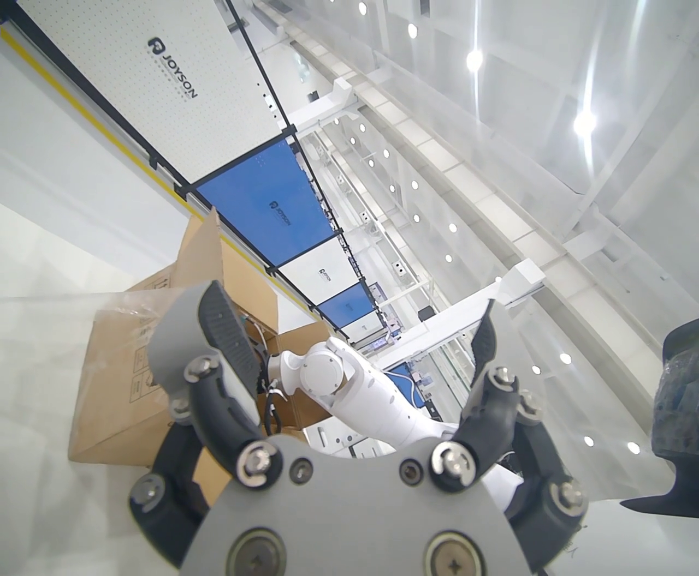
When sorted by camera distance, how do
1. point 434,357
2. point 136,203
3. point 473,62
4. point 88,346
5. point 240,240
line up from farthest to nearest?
point 434,357
point 473,62
point 240,240
point 136,203
point 88,346

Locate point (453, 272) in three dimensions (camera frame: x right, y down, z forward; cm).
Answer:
(288.7, -47.1, 773.9)

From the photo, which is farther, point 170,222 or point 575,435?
point 575,435

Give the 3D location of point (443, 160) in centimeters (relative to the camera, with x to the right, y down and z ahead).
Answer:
(229.0, -339.3, 681.4)

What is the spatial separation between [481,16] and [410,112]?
9.825 ft

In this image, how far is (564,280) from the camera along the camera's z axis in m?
5.807

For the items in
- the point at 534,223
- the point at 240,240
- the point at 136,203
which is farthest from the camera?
the point at 534,223

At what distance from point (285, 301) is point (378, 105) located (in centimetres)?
675.3

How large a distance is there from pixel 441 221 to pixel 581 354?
4884mm

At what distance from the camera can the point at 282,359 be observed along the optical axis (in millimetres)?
452

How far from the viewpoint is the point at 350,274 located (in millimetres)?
4398

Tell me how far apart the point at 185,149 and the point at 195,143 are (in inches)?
3.80

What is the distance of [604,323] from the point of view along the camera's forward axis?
17.634 ft

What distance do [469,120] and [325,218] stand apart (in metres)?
5.234

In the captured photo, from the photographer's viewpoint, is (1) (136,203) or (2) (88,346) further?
(1) (136,203)

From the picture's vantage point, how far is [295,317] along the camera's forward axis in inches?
143.46

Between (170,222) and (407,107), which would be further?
(407,107)

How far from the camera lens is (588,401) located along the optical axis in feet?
18.758

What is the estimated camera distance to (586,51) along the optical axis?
334.1 centimetres

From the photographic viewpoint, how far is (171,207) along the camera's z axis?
2.003 meters

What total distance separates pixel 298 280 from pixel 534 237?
5721 mm

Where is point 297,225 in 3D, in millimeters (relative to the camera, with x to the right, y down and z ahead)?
(-715, -776, 3177)

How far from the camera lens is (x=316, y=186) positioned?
2.876m
